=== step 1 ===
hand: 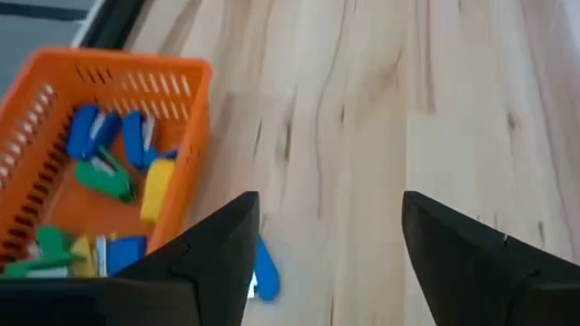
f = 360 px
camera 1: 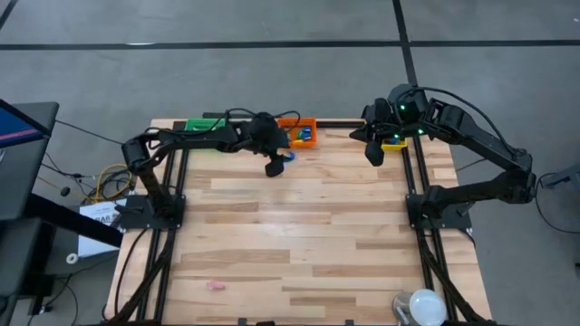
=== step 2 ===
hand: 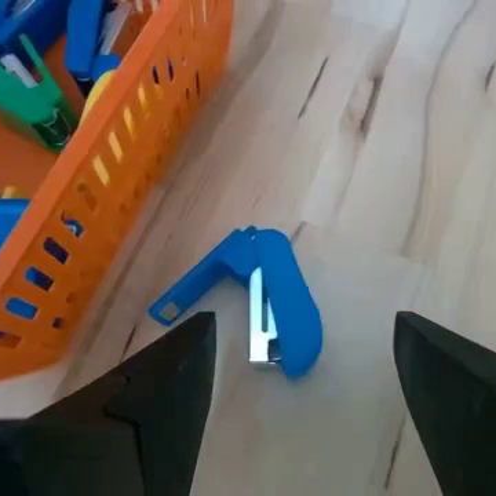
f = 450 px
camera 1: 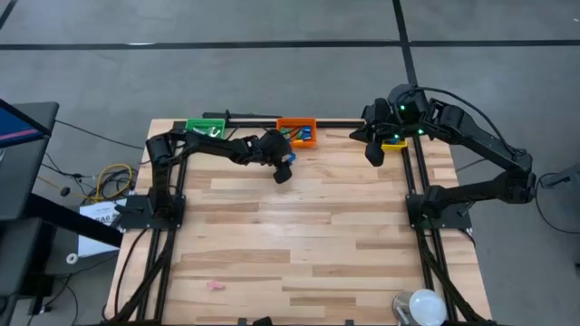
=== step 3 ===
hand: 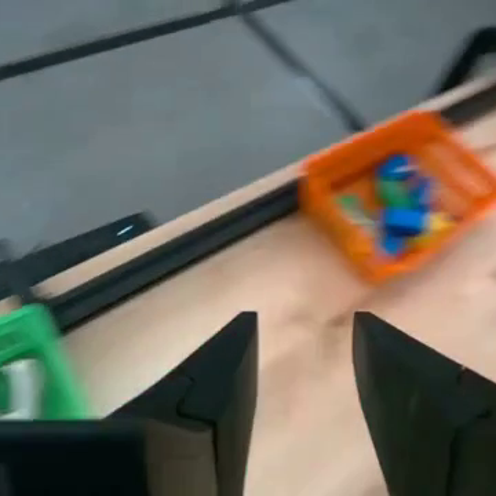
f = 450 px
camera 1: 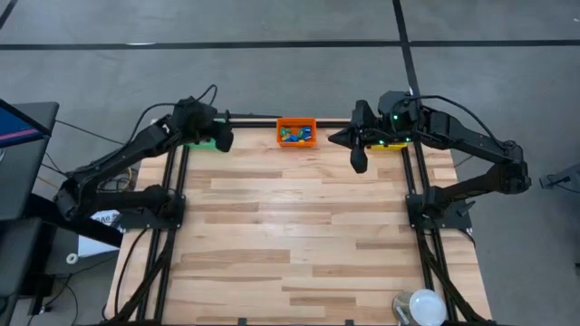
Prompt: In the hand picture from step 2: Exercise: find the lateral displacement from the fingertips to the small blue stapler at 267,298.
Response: Probably 0.010 metres left.

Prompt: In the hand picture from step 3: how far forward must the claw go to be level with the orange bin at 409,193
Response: About 0.306 metres along the axis.

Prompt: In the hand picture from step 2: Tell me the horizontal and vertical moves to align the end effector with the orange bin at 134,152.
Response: The move is 0.045 metres left and 0.040 metres up.

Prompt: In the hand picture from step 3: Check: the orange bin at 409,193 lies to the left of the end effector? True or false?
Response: False

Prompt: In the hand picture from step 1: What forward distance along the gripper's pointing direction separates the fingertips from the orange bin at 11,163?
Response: Roughly 0.090 metres.

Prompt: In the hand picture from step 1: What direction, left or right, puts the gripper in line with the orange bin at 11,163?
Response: Left!

